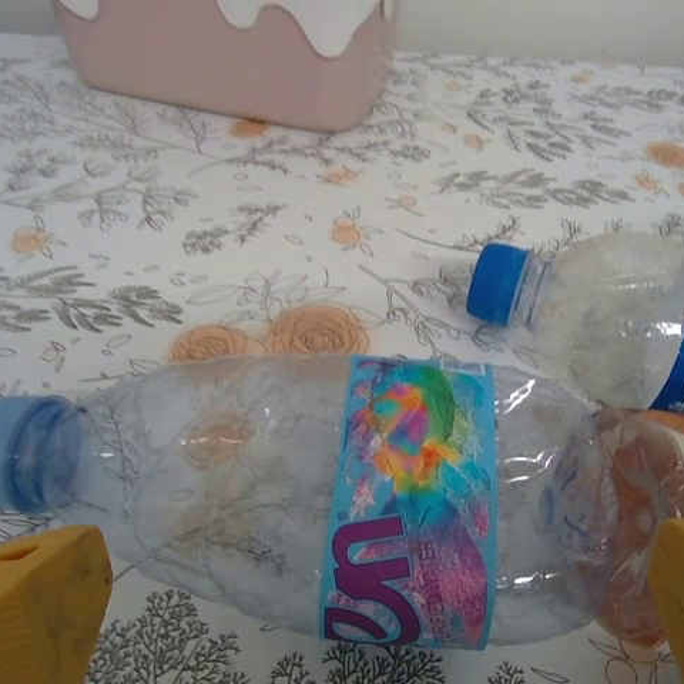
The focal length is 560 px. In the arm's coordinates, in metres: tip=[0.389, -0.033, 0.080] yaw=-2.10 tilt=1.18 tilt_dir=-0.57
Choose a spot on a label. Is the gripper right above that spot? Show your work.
Label: at (409, 562)
Where the gripper would land: (364, 616)
Offset right in the picture ≈ 0.009 m
Offset up in the picture ≈ 0.009 m
Picture right, in the arm's axes = (cos(yaw), sin(yaw)) = (cos(-2.10), sin(-2.10)) = (-0.505, -0.863)
Picture up, in the arm's axes = (-sin(yaw), cos(yaw)) = (0.863, -0.505)
Move = offset right × picture right + offset up × picture up = 0.009 × (-0.505, -0.863) + 0.009 × (0.863, -0.505) = (0.003, -0.012) m
New position = tip + move = (0.389, -0.033) + (0.003, -0.012) = (0.392, -0.045) m
Distance to move = √(0.003² + (-0.012)²) = 0.012 m
Lined up (within 0.02 m)? 0.012 < 0.02, so yes
